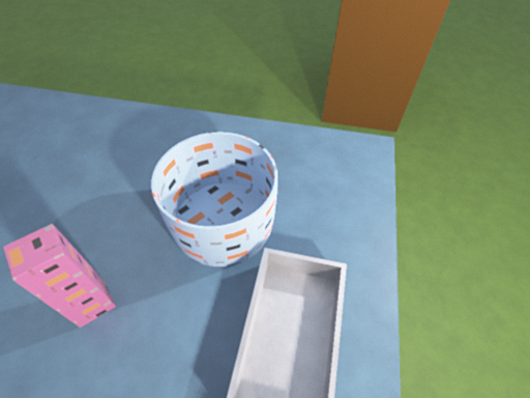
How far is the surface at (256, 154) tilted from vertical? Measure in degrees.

0

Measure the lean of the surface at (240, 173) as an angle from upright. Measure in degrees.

4

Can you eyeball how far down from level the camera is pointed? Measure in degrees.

53

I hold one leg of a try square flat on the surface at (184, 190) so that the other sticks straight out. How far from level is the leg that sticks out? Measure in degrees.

5

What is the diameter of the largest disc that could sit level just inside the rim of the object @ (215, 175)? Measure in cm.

18

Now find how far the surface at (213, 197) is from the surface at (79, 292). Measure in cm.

27

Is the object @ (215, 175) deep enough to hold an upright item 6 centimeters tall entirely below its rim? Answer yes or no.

Yes.

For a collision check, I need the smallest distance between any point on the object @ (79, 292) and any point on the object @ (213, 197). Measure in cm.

12

